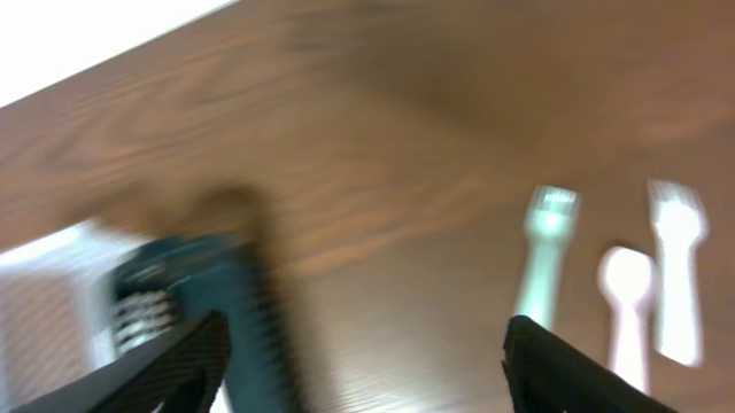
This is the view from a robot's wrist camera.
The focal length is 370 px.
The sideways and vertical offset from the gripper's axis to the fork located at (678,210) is 0.29 metres right and 0.07 metres down.
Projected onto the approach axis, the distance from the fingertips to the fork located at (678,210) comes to 0.24 metres.
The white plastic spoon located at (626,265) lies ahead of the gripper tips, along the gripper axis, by 0.22 metres.
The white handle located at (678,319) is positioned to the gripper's right.
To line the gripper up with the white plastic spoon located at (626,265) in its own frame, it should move 0.24 metres right and 0.12 metres down.
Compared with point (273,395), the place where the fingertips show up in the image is higher.
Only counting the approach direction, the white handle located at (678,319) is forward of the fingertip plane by 0.19 metres.
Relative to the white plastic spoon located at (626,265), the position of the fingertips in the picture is lower.
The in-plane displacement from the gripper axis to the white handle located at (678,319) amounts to 0.28 metres right and 0.16 metres down.
